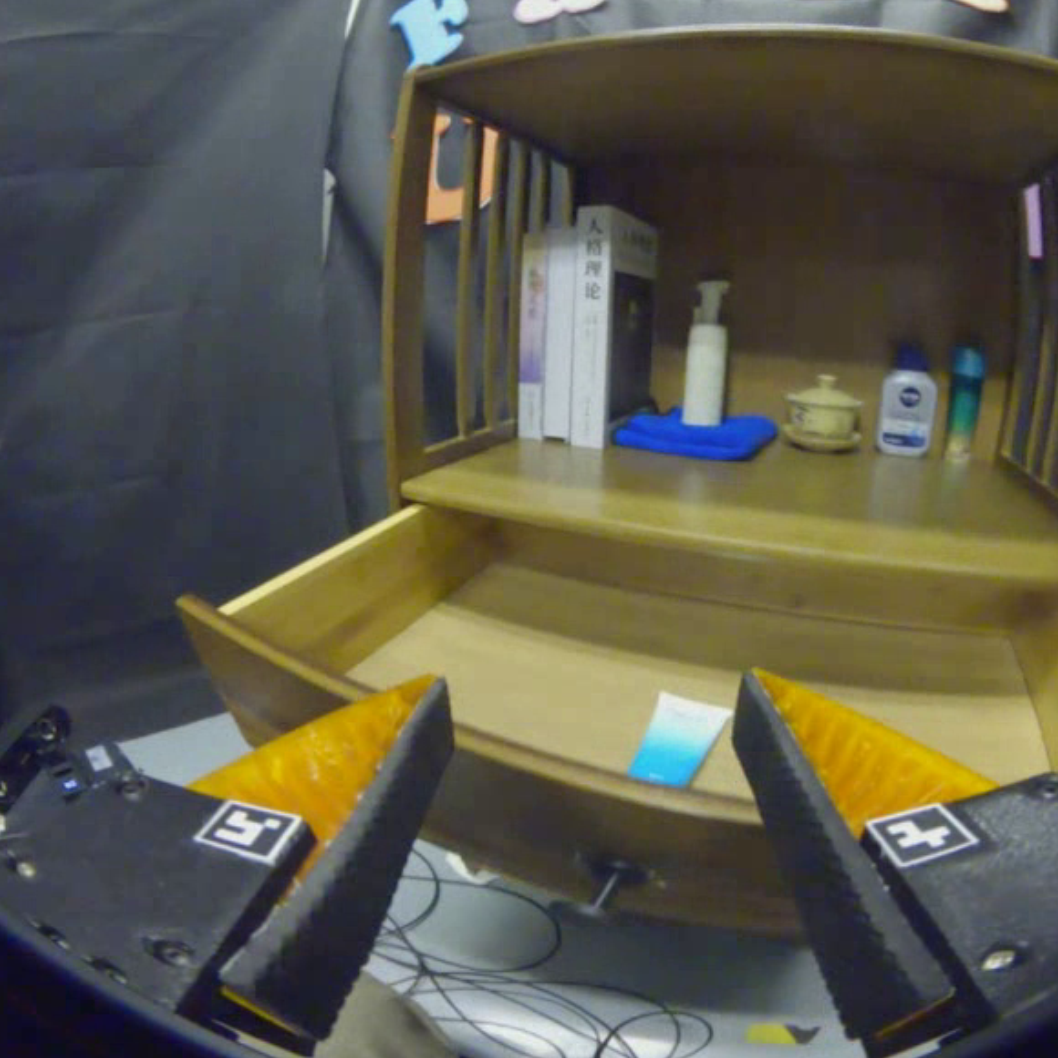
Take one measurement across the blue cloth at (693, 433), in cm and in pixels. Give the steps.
Physical span ≈ 15.4 cm
Opposite edges: (619, 429), (770, 439)
Span in pixels = √((770 - 619)² + (439 - 429)²) = 151 px
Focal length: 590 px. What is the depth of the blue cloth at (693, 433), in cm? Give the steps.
Distance = focal length × physical span / span in pixels = 590 × 15.4 / 151 = 60.2 cm
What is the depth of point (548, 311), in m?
0.567
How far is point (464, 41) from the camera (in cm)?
98.6
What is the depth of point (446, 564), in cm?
47.8
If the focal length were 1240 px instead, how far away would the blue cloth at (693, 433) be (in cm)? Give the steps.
Distance = focal length × physical span / span in pixels = 1240 × 15.4 / 151 = 126.5 cm
